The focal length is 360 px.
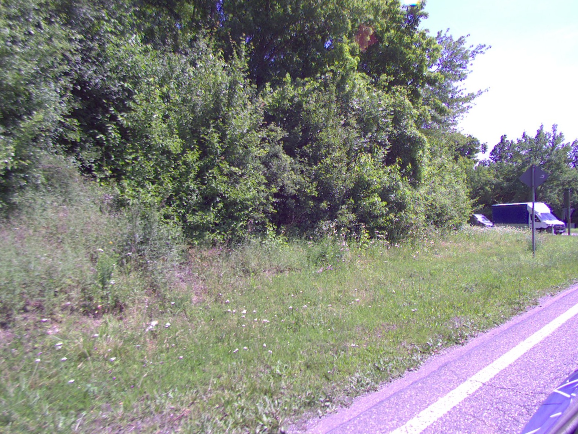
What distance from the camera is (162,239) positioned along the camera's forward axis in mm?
6077

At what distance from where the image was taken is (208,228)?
23.1 ft

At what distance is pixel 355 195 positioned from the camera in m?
10.9

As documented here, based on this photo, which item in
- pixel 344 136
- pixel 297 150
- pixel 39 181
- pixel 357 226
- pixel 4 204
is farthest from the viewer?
pixel 357 226

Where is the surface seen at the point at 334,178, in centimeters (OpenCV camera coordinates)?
(119, -98, 945)

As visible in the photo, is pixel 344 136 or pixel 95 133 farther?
pixel 344 136

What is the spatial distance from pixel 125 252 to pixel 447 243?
11263 millimetres

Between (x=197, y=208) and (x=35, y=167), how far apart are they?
2.64 m

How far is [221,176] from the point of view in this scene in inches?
263

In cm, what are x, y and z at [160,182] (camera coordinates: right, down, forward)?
(-241, -62, 667)

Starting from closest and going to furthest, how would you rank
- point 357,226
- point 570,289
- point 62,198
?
1. point 62,198
2. point 570,289
3. point 357,226

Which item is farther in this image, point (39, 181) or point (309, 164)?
point (309, 164)

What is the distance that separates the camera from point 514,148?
71662 millimetres

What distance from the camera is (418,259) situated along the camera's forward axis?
10.2 metres

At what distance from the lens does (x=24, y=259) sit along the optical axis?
415 cm

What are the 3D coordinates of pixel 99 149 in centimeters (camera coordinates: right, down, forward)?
(-372, -128, 690)

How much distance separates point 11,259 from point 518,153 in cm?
7082

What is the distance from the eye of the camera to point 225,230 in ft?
23.2

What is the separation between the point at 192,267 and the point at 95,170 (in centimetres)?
328

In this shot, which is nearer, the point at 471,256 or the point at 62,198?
the point at 62,198

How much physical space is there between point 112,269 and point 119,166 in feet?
10.4

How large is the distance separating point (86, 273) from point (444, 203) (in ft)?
49.2

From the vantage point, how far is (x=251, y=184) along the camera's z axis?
735 centimetres
